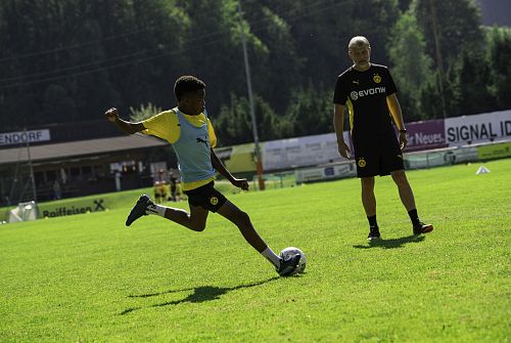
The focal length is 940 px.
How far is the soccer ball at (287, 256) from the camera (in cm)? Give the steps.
Edges: (284, 248), (302, 273)
True size ≈ 27.9 cm
Apparent size = √((302 − 284)² + (273 − 248)²) = 31 px
Depth = focal length × true size / apparent size = 940 × 27.9 / 31 = 846.0 cm
